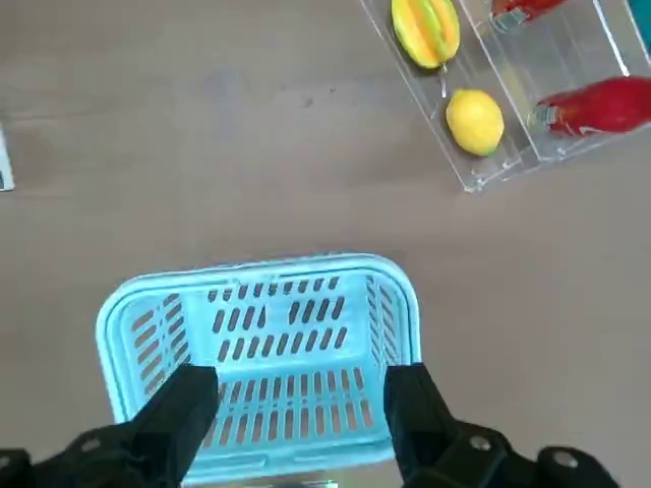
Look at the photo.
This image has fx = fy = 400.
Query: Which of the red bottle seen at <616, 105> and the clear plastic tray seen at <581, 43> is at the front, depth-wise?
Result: red bottle
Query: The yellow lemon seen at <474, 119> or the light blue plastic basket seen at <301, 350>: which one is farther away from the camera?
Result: light blue plastic basket
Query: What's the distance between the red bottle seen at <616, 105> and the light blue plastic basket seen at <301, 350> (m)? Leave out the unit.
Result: 0.474
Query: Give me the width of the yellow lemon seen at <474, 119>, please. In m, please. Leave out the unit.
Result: 0.075
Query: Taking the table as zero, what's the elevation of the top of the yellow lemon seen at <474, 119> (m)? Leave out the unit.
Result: 0.058
